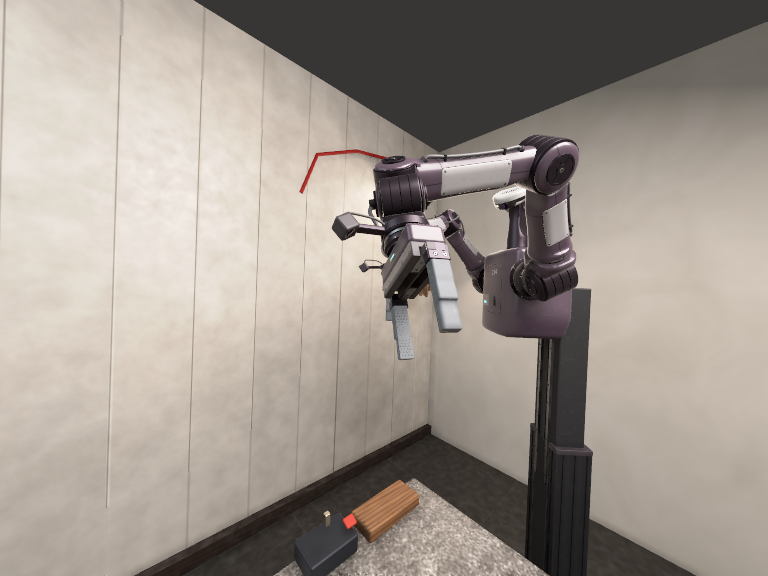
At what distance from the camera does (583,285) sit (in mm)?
1734

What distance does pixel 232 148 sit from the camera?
1.390m

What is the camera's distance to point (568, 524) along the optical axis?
83.7cm

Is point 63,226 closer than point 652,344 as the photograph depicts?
Yes

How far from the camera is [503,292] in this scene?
824 mm

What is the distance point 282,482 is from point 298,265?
132.5 centimetres

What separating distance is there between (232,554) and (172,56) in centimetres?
241.7

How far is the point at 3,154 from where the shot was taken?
3.018 ft

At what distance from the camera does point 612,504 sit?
63.25 inches

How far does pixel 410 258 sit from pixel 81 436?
62.13 inches

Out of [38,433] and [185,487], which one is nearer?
[38,433]

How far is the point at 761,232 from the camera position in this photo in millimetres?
1246

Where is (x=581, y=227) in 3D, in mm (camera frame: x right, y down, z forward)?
(1283, -393, 1749)

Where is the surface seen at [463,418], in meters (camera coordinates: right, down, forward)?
(0.689, 1.131, 2.333)

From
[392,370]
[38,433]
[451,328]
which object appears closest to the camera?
[451,328]

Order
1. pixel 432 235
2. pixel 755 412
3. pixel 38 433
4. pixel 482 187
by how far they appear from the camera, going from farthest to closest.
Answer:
1. pixel 755 412
2. pixel 38 433
3. pixel 482 187
4. pixel 432 235

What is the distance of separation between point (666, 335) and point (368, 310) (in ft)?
5.762

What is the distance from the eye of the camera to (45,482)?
1.009 metres

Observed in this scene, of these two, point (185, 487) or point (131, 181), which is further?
point (185, 487)

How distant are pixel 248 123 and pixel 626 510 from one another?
304.2cm

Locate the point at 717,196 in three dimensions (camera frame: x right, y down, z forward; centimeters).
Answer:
(166.4, -45.6, 134.3)

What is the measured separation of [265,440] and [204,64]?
6.512 ft

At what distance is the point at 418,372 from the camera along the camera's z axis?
98.14 inches
